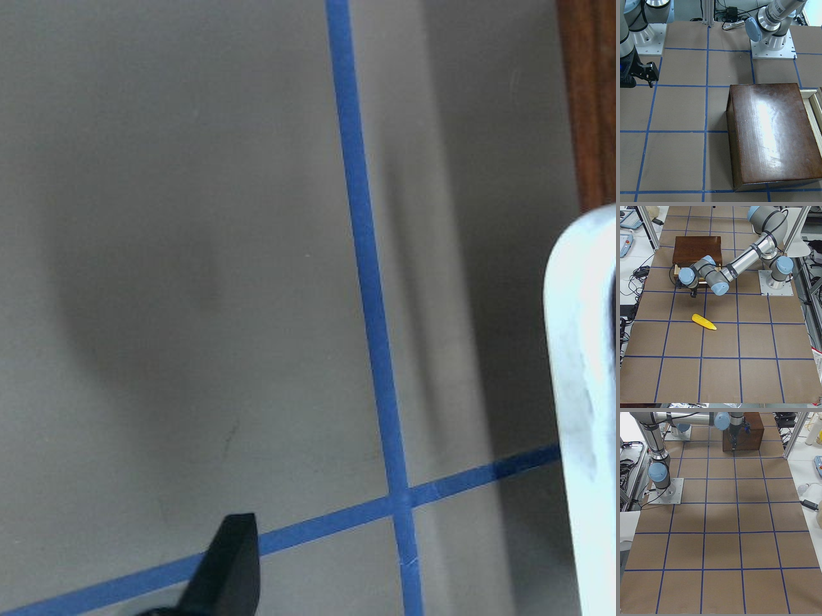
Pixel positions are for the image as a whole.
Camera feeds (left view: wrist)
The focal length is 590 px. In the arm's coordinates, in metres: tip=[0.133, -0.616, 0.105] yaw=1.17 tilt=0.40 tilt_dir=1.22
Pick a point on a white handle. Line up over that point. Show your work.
White handle: pixel (584, 385)
Where the gripper would land: (320, 421)
Gap right in the image: about 0.020 m
Gap up in the image: about 0.042 m
Image right, in the arm's axes = (cos(yaw), sin(yaw)) = (cos(1.17), sin(1.17)) = (0.390, 0.921)
Image up, in the arm's axes = (-sin(yaw), cos(yaw)) = (-0.921, 0.390)
Move = gap right * image right + gap up * image up = 0.020 * (0.390, 0.921) + 0.042 * (-0.921, 0.390) = (-0.031, 0.035) m
Target = tip + move = (0.133, -0.616) + (-0.031, 0.035) = (0.102, -0.581) m
Distance to move = sqrt((-0.031)^2 + 0.035^2) = 0.047 m
Lined up before the move (within 0.02 m)? 0.047 >= 0.02, so no
